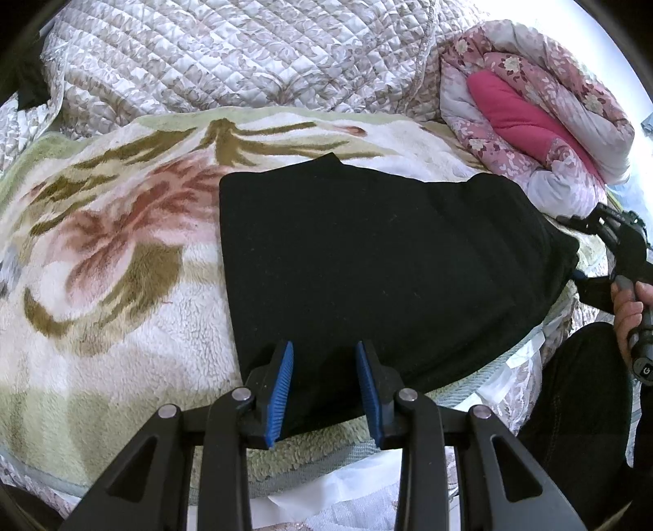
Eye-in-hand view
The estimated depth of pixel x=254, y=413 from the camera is 7.2 centimetres.
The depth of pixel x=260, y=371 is 9.6 centimetres.
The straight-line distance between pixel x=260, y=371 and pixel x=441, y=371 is 11.0 centimetres.
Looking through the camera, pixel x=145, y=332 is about 12.0 centimetres away.
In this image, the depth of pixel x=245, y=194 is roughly 18.7 centimetres.
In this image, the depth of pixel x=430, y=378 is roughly 13.4 centimetres.
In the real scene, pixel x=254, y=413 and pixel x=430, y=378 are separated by 11.0 centimetres, point to point.
